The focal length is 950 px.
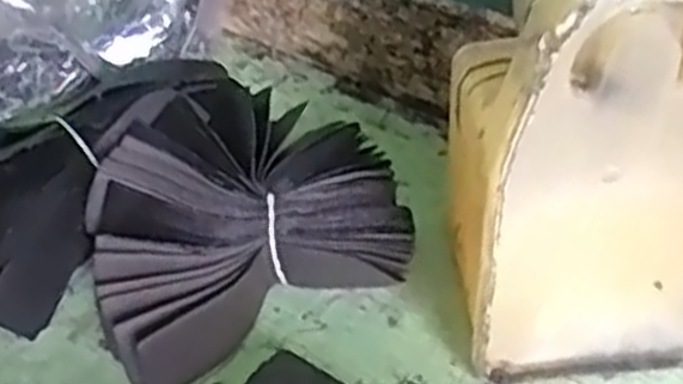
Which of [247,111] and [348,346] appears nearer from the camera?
[348,346]

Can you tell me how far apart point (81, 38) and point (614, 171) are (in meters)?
0.368

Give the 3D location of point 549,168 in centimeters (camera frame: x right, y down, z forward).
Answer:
(8.6, -1.0, 39.7)

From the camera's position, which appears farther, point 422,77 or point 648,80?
point 422,77

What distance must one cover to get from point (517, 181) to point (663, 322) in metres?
0.106

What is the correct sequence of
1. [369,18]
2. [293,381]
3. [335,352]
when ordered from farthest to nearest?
[369,18]
[335,352]
[293,381]

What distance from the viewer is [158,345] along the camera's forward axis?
430mm

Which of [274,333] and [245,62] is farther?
[245,62]

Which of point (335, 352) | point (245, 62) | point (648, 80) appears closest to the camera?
point (648, 80)

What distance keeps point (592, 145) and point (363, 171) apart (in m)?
0.152

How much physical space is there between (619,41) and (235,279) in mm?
215

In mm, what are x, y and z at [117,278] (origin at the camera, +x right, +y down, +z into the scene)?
(-110, 42, 462)

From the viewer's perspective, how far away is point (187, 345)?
44.3 cm

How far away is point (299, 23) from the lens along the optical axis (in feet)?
2.114

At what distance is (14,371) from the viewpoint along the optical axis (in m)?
0.467

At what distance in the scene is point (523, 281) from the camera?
433 millimetres

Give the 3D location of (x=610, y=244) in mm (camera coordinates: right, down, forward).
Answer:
(118, 23, 420)

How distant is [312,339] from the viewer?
48.1 cm

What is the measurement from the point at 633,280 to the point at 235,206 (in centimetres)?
20.1

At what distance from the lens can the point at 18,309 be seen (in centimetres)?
48.8

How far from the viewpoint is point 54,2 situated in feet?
2.097

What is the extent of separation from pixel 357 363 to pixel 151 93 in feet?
0.653

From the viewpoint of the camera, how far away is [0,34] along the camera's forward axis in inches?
24.44
